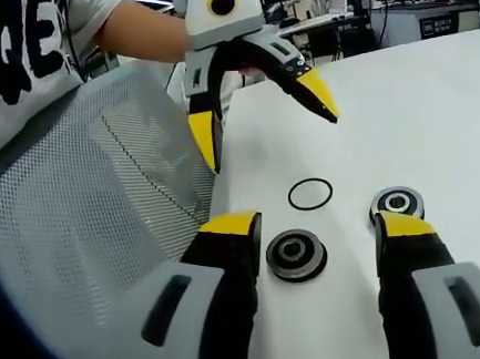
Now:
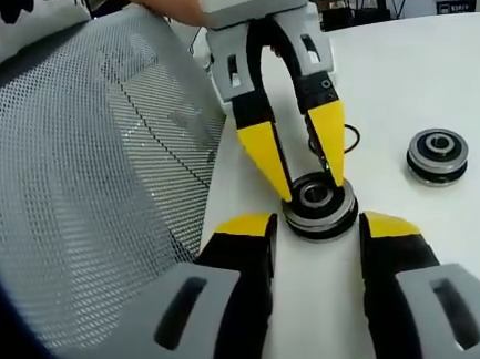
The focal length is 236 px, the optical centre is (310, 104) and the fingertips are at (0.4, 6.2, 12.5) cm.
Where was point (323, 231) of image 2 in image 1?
[300, 277]
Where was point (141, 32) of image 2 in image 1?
[130, 89]
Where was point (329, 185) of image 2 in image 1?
[303, 240]
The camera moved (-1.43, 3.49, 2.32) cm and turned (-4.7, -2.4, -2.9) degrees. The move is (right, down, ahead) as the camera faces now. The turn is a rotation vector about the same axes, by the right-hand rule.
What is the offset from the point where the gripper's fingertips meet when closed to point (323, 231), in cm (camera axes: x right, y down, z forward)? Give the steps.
Same point in image 1: (300, 277)
Lens distortion: too large to triangulate
Depth by eye ~ 11.1 cm
Right of the camera ~ 0.7 cm
Down from the camera ~ 6.7 cm
From the fingertips = (right, down, depth) - fingertips = (0.7, 6.7, 11.1) - (0.4, 6.2, 12.5) = (0.3, 0.5, -1.4) cm
Would the fingertips close on that exact spot? yes
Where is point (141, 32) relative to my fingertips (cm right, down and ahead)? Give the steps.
Same point in image 1: (130, 89)
Lens distortion: too large to triangulate
Depth by eye ~ 21.5 cm
Right of the camera ~ -19.9 cm
Down from the camera ~ -8.4 cm
From the fingertips = (right, down, depth) - fingertips = (-19.9, -8.4, 21.5) - (0.4, 6.2, 12.5) = (-20.3, -14.6, 9.0) cm
Would the fingertips close on that exact spot? no
